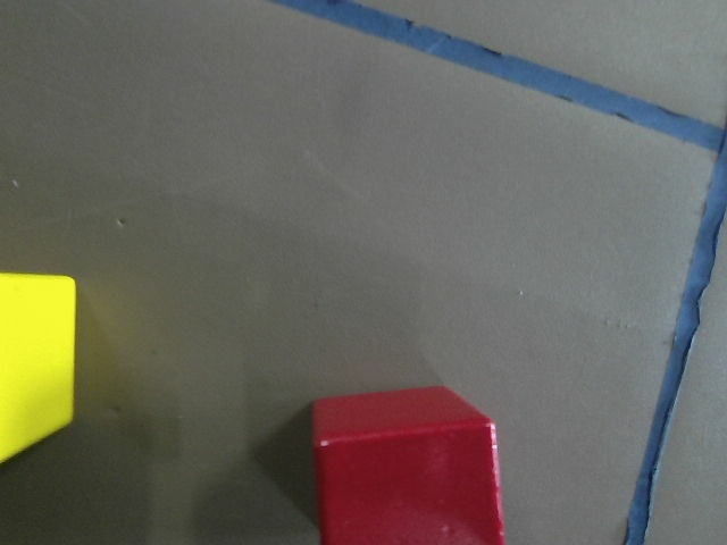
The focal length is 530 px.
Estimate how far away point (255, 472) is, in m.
0.185
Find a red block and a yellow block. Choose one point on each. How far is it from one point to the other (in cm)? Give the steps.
Red block: pixel (409, 466), depth ≈ 14.2 cm
Yellow block: pixel (35, 362), depth ≈ 15.1 cm
Offset across the image ≈ 11.0 cm
Depth offset = 15.1 − 14.2 = 0.9 cm
Distance = √(offset across the image² + depth offset²) = √(11.0² + 0.9²) = 11.0 cm
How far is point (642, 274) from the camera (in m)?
0.204
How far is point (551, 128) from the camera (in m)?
0.201
